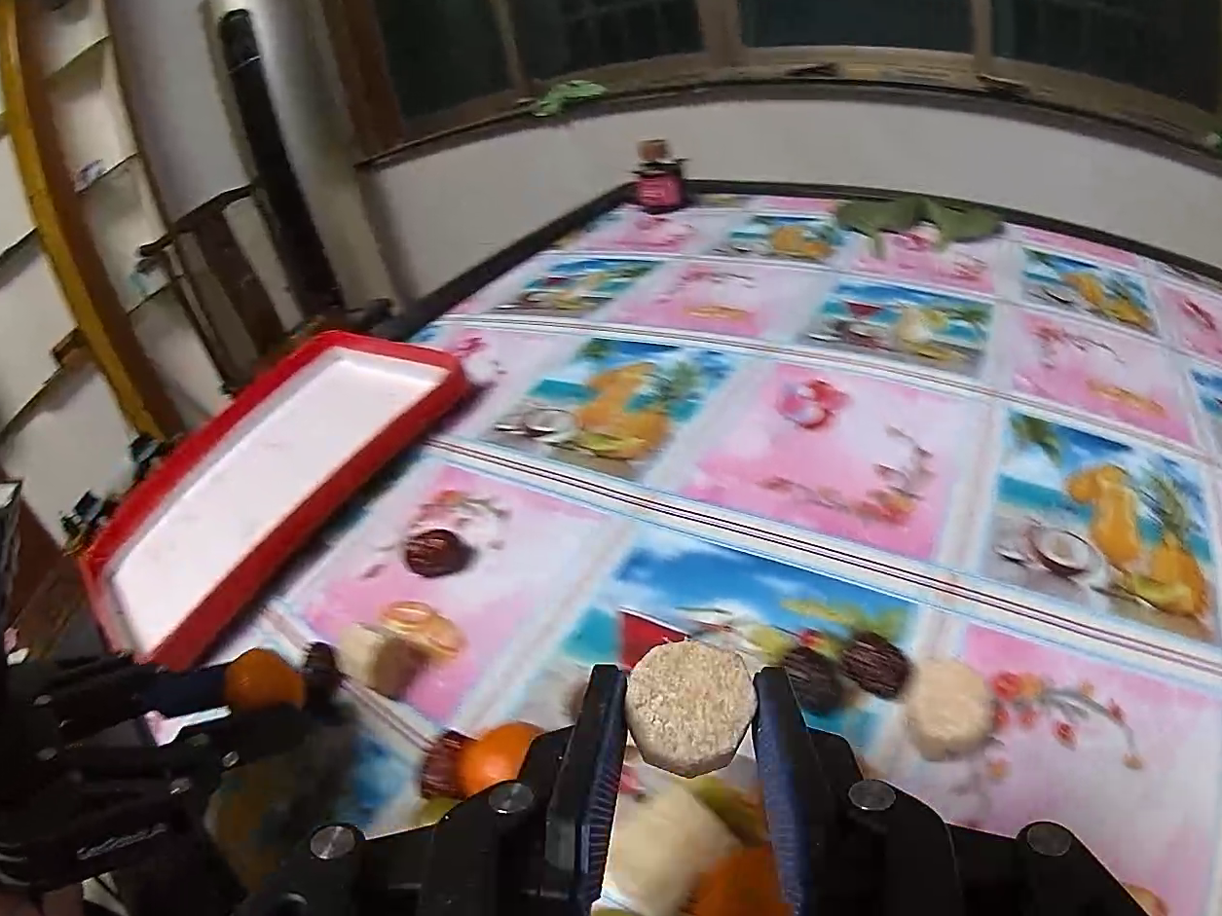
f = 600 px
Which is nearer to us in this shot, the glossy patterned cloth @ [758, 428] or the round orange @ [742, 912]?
The round orange is the nearer one.
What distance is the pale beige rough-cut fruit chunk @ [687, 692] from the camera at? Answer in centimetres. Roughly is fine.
Depth: 11 cm.
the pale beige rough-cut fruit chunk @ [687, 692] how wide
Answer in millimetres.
Probably around 25 mm.
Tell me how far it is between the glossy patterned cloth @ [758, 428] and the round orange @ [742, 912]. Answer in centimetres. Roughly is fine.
About 24 cm, straight-line.
